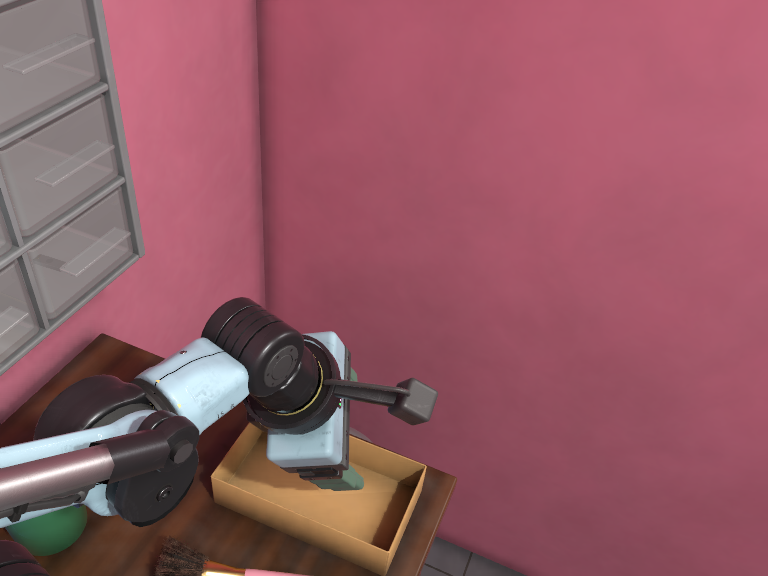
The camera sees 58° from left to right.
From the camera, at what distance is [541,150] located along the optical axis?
89.4 cm

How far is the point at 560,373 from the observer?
1.102m

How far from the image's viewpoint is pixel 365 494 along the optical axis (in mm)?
691

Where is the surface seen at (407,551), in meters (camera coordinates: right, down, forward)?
(0.022, 0.247, 0.650)

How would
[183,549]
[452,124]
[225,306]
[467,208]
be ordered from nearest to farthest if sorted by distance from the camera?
[225,306] < [183,549] < [452,124] < [467,208]

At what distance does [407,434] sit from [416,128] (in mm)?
643

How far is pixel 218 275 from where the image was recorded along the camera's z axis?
3.551 ft

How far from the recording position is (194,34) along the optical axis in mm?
831

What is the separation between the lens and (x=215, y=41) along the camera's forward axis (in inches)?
34.46

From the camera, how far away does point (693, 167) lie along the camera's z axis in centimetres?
83.0

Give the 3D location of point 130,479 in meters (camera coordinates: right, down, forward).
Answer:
(-0.117, 0.088, 0.320)

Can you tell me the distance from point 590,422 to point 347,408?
0.716 metres

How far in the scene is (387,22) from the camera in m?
0.876

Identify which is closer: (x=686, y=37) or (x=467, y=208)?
(x=686, y=37)

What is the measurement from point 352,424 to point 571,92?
0.815m

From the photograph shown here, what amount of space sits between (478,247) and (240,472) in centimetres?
49.7

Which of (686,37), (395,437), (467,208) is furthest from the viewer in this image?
(395,437)

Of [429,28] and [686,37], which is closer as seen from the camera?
[686,37]

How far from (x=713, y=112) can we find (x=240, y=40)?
23.54 inches

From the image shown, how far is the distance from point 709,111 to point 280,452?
2.032 feet

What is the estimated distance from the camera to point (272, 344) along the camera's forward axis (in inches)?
15.75

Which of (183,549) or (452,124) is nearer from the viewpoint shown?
(183,549)

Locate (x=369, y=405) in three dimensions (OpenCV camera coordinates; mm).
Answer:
(-28, 228, 1342)
